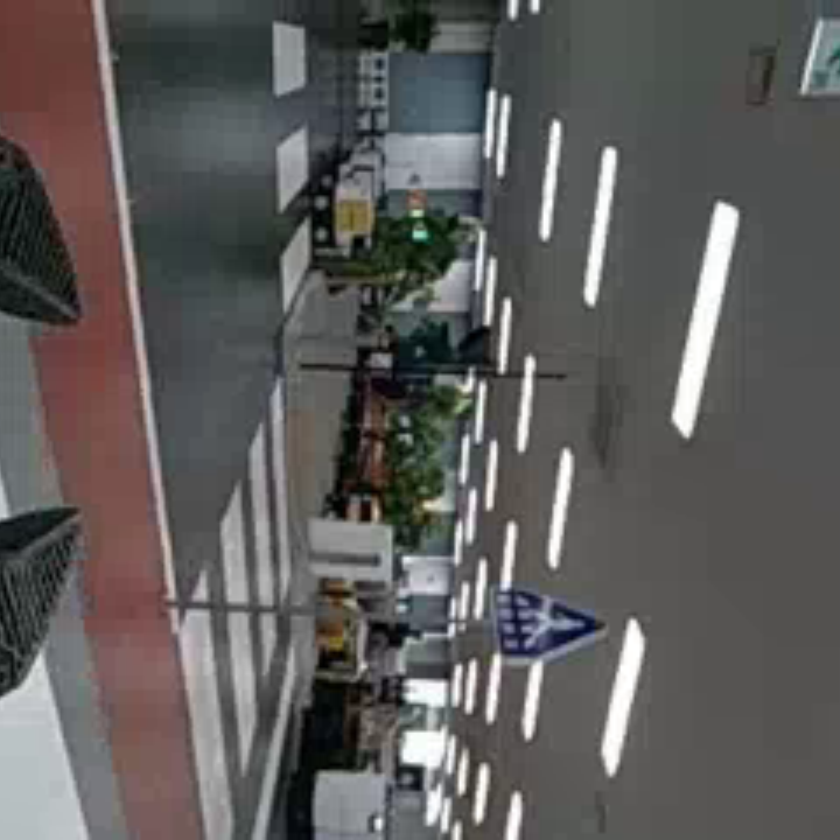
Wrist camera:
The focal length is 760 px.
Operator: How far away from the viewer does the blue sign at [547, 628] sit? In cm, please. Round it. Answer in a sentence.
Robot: The blue sign at [547, 628] has a depth from the camera of 337 cm.
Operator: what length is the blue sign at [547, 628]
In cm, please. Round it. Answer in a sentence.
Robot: The estimate for the length of the blue sign at [547, 628] is 47 cm.
